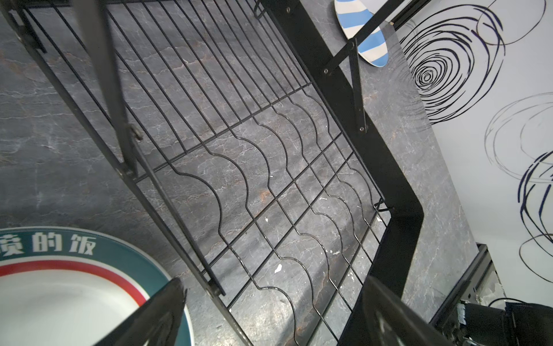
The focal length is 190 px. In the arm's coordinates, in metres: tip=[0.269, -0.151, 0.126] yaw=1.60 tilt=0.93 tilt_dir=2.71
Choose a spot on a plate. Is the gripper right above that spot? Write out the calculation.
Plate: pixel (77, 279)
Spot straight below the gripper: (214, 265)
Error right in the picture ≈ -0.098 m
Error up in the picture ≈ -0.004 m
Picture right, in the arm's axes = (cos(yaw), sin(yaw)) = (cos(1.60), sin(1.60)) = (-0.029, 1.000)
Picture up, in the arm's axes = (-sin(yaw), cos(yaw)) = (-1.000, -0.029)
Move = error right × picture right + error up × picture up = -0.098 × (-0.029, 1.000) + (-0.004) × (-1.000, -0.029) = (0.007, -0.098) m
New position = tip + move = (0.269, -0.151) + (0.007, -0.098) = (0.276, -0.249) m
Length of the move = √(0.007² + (-0.098)²) = 0.098 m
Lined up (within 0.02 m)? 0.098 ≥ 0.02, so no
